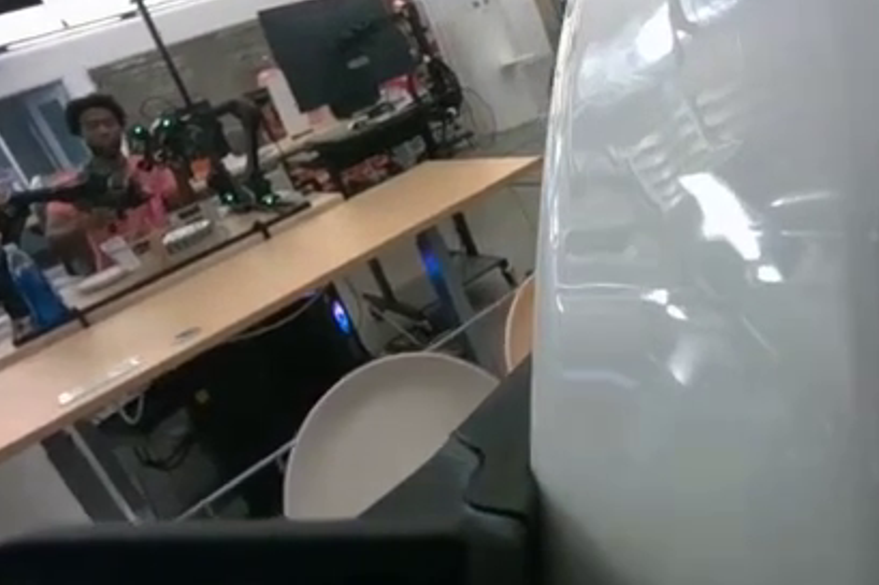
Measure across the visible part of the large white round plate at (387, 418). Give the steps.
Real span: about 16.3 cm
Edges: (284, 509), (454, 357)
Span in the image = sqrt((454 - 284)^2 + (509 - 357)^2) = 228 px
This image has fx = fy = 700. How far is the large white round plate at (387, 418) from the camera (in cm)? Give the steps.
Distance = focal length * real span / span in the image = 700 * 16.3 / 228 = 50.0 cm
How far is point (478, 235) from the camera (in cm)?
365.7
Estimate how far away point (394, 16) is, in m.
3.092
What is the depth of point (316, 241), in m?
2.183
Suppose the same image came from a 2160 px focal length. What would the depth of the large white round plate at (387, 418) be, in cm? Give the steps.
Distance = focal length * real span / span in the image = 2160 * 16.3 / 228 = 154.4 cm
